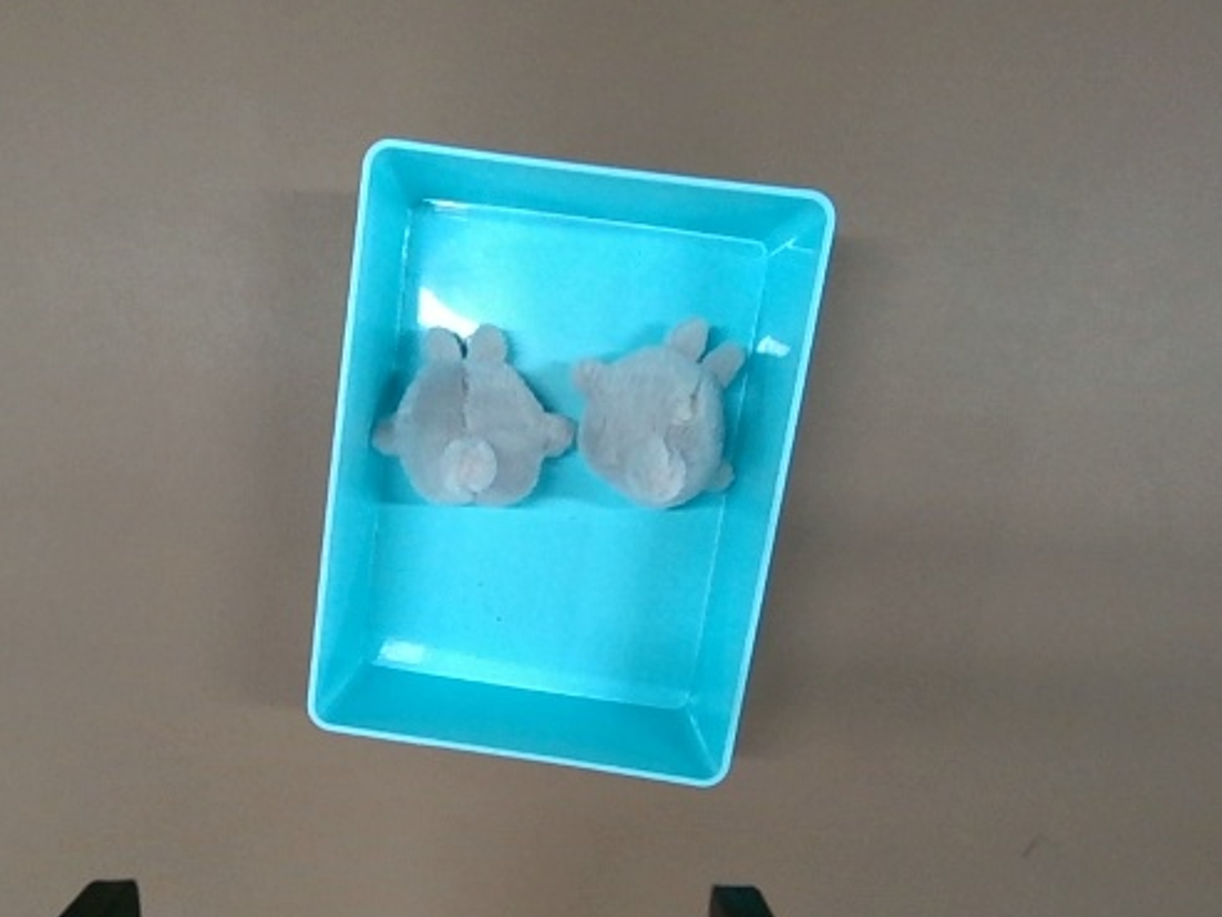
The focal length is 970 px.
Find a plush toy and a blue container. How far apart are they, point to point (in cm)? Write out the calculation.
Plush toy: at (468, 431), depth ≈ 54.2 cm
Blue container: at (572, 627), depth ≈ 63.4 cm
Difference in the image plane ≈ 13.3 cm
Depth difference = 63.4 − 54.2 = 9.2 cm
Total distance = √(difference in the image plane² + depth difference²) = √(13.3² + 9.2²) = 16.2 cm
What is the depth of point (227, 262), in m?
0.601
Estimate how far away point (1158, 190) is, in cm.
55.9
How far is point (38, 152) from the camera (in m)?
0.594
